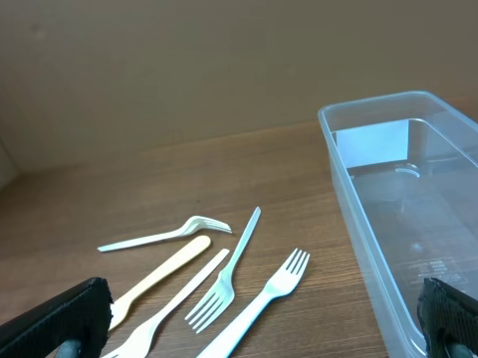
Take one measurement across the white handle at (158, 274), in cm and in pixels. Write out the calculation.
Actual size ≈ 10.5 cm
Opposite edges: (125, 300), (208, 237)
Apparent size = √((208 - 125)² + (300 - 237)²) = 104 px
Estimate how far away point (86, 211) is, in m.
0.480
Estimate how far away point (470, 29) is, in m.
0.525
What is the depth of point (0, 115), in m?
0.591
